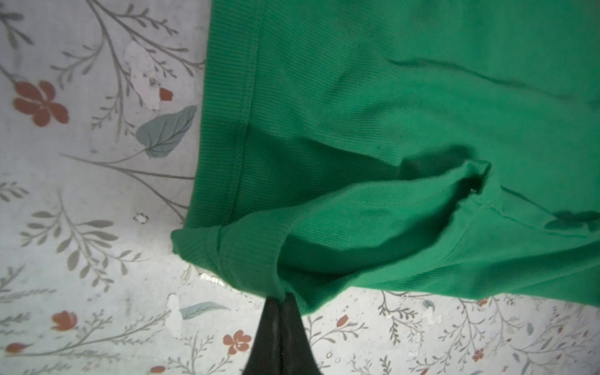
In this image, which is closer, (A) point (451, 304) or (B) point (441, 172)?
(B) point (441, 172)

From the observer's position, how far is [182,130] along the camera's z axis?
0.353ft

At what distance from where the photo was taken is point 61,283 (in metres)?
0.109

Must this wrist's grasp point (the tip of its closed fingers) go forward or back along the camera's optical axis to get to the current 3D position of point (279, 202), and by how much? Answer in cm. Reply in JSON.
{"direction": "forward", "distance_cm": 3.0}

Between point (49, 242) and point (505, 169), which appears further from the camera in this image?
point (505, 169)

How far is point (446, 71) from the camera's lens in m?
0.132

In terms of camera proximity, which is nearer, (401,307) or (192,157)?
(192,157)

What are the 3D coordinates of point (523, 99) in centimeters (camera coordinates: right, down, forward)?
(17.9, -6.0, 15.6)

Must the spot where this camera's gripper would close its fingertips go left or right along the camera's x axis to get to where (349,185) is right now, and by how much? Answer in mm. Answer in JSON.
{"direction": "right", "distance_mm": 39}

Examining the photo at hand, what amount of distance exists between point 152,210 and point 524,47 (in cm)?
26.1

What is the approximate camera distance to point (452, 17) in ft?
0.415

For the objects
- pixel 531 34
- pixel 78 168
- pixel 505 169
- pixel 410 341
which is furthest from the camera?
pixel 410 341

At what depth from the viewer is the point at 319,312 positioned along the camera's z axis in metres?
0.158

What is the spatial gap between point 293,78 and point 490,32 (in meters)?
0.138

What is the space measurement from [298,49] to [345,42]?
27 millimetres

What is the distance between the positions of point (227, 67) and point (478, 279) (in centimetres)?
26.2

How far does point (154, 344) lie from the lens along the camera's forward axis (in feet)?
0.426

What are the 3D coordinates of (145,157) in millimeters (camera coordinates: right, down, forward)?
(-70, -13, 106)

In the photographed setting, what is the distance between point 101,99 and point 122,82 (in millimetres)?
12

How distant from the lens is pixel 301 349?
0.062m

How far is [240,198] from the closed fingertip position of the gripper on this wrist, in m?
0.056

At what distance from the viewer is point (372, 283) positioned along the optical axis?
0.526 feet

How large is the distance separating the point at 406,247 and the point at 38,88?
226mm

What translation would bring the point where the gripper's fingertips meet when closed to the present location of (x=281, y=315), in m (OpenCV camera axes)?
(0.000, -0.006, -0.017)

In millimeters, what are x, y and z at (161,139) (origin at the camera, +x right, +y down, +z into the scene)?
(-62, -22, 106)

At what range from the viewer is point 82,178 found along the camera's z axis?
10.1 centimetres

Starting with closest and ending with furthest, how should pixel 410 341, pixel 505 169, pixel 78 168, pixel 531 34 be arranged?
pixel 78 168 < pixel 531 34 < pixel 505 169 < pixel 410 341
